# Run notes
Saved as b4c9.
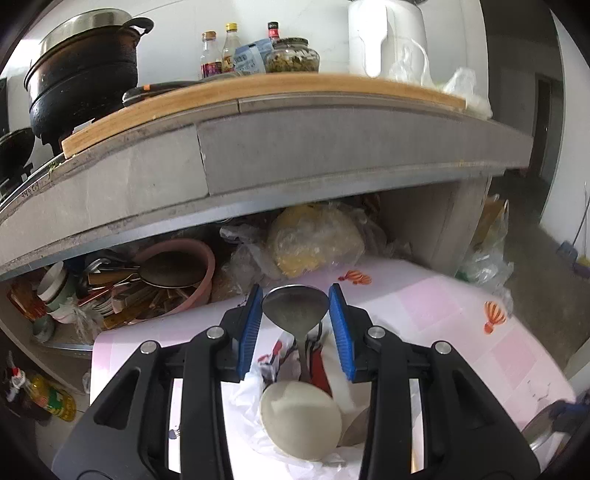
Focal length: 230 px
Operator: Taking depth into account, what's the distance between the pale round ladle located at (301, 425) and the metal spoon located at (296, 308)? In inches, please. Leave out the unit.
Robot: 2.6
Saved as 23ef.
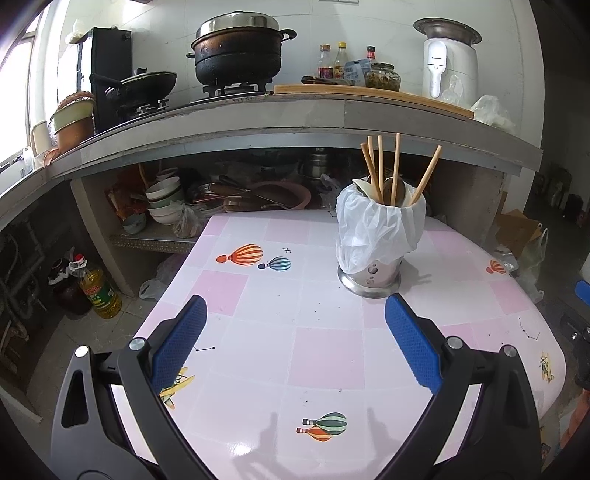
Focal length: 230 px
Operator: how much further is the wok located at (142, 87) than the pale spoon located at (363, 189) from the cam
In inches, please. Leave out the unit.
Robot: 8.9
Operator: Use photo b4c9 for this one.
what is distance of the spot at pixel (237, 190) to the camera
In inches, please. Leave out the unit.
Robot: 6.7
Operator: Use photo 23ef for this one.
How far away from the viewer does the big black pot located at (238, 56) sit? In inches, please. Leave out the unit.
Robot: 17.6
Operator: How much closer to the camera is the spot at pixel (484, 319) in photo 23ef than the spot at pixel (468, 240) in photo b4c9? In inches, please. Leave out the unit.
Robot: 5.5
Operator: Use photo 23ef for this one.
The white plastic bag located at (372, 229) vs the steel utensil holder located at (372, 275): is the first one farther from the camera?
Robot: Nope.
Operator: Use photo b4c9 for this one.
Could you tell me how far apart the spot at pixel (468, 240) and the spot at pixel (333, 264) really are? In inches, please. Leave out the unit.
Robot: 13.2
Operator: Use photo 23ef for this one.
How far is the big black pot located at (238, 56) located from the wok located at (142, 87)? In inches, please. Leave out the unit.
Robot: 14.6
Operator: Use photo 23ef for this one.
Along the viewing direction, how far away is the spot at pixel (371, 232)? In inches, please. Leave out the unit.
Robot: 11.0
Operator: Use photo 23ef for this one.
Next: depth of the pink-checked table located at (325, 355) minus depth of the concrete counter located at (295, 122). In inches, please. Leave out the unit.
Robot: -4.6
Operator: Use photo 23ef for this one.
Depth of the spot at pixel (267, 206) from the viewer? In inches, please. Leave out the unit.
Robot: 26.8
